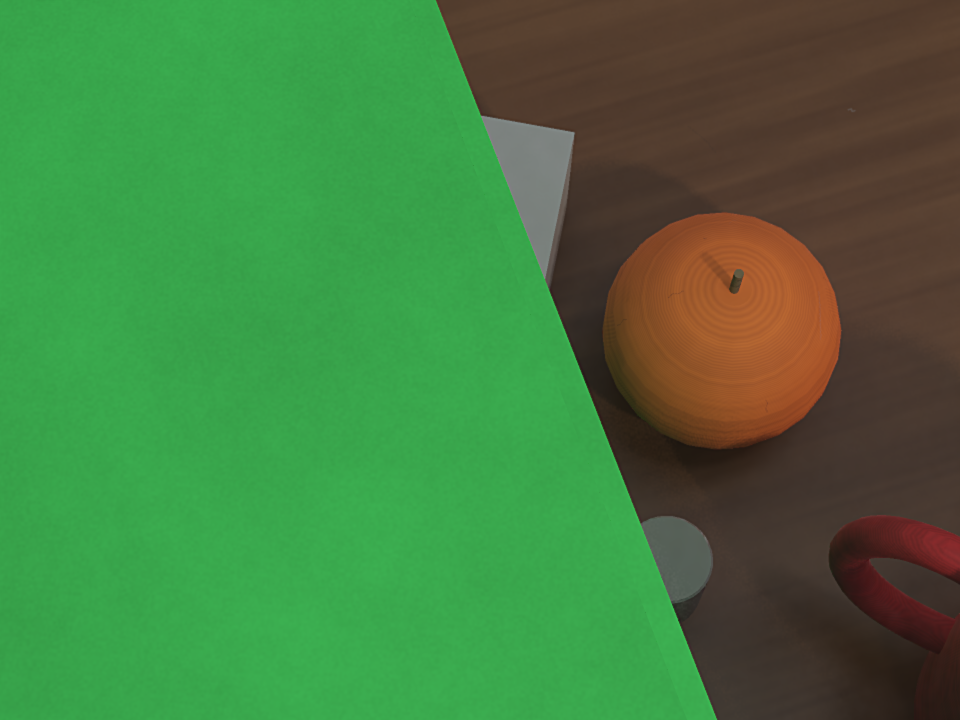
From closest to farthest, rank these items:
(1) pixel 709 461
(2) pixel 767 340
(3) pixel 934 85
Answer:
(2) pixel 767 340
(1) pixel 709 461
(3) pixel 934 85

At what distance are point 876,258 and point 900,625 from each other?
0.115m

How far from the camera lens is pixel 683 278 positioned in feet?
1.732

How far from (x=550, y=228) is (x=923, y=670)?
5.93 inches

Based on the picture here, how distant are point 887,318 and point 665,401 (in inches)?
3.44

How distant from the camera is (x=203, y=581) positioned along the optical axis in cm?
30.2

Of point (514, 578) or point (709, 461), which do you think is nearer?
point (514, 578)

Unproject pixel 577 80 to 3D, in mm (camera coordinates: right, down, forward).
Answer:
(28, -82, 610)

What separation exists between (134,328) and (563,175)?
0.245 m

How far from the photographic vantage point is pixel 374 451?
1.016 feet

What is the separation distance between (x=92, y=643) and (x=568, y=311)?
301 mm

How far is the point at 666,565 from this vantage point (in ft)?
1.739

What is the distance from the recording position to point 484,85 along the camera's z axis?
0.609 metres

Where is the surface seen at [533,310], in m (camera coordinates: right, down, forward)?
(0.008, -0.008, 0.318)

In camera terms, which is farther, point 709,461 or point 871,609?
point 709,461

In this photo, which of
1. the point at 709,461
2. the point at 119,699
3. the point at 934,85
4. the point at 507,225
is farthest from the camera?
the point at 934,85

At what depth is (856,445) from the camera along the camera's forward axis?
57.1 cm

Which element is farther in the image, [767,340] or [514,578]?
[767,340]

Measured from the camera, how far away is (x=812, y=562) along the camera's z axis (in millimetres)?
560

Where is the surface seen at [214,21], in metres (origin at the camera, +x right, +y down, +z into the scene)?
(-0.043, -0.054, 0.335)

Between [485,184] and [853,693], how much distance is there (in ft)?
0.879

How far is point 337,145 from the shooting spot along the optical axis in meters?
0.327

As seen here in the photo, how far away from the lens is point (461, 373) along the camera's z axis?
0.314 metres
